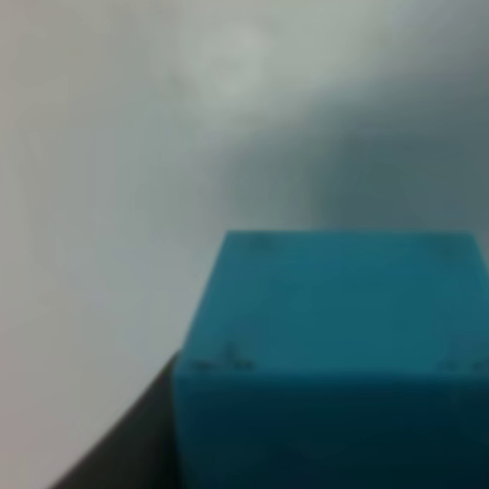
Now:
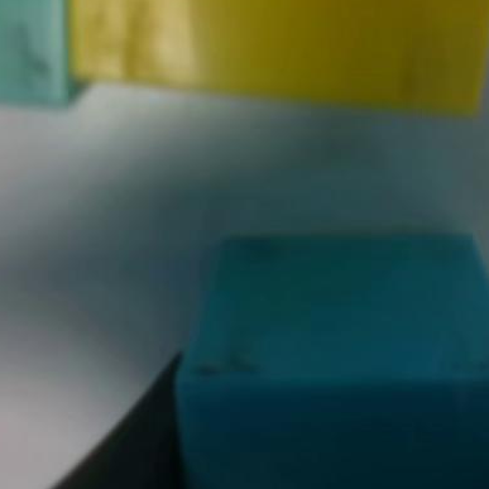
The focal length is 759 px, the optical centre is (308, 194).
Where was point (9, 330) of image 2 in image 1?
out of view
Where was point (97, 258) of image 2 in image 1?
out of view
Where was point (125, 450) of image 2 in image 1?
on the gripper
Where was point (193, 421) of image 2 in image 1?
moved
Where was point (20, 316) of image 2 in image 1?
out of view
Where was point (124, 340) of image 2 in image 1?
out of view
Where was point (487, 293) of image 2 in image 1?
on the gripper
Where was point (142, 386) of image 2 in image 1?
on the gripper
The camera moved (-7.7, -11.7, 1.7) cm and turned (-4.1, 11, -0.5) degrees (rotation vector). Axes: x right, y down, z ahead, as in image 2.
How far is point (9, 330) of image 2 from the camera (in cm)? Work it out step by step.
In image 1: out of view, so can't triangulate
Depth ≈ 12.6 cm
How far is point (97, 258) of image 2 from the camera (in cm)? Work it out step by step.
In image 1: out of view, so can't triangulate
Depth ≈ 12.3 cm
